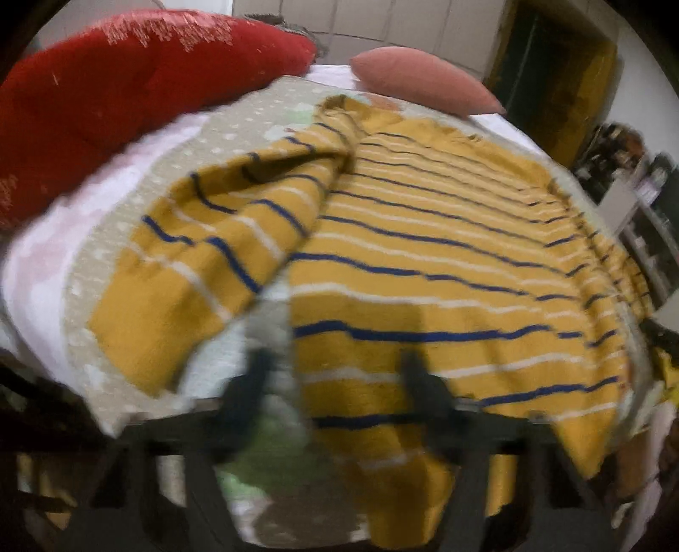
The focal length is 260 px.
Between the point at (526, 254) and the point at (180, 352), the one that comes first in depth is the point at (180, 352).
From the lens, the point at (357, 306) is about 12.1 cm away.
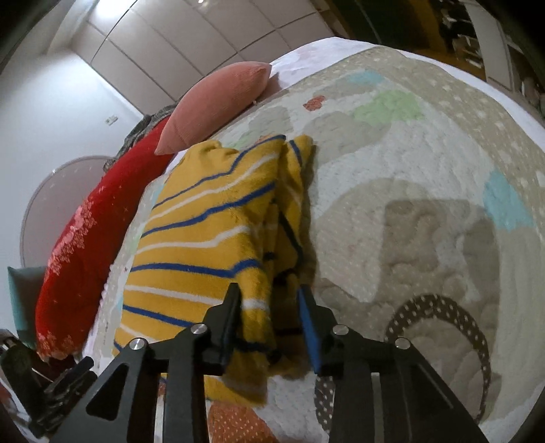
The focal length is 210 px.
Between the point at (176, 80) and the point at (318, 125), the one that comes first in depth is the point at (318, 125).
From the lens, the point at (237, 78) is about 42.1 cm away.
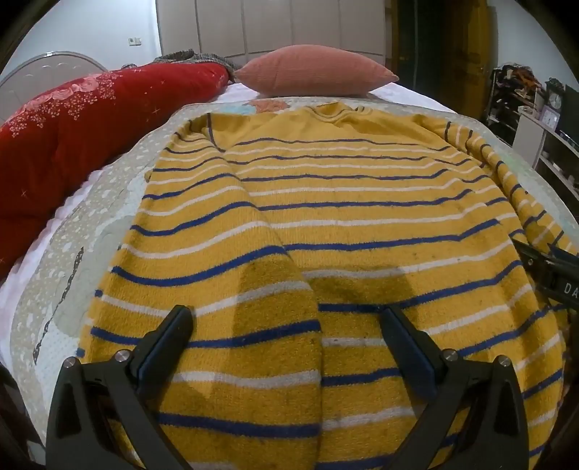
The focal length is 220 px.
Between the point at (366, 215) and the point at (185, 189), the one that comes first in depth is the point at (366, 215).
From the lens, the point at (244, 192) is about 15.4 cm away.
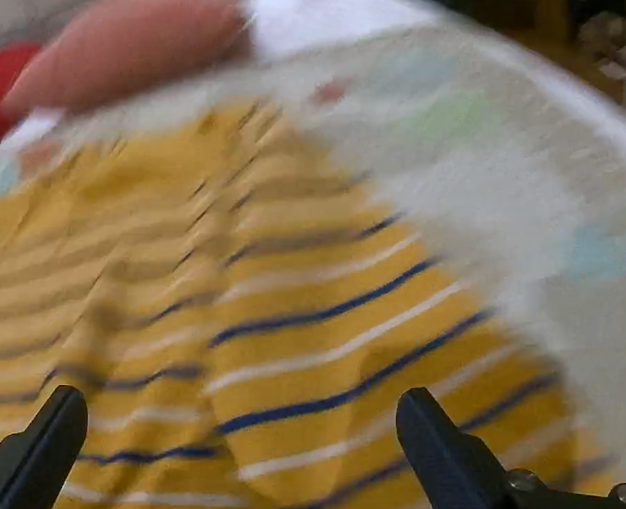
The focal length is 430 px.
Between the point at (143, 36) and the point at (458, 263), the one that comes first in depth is the point at (458, 263).
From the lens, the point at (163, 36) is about 53.4 cm away.
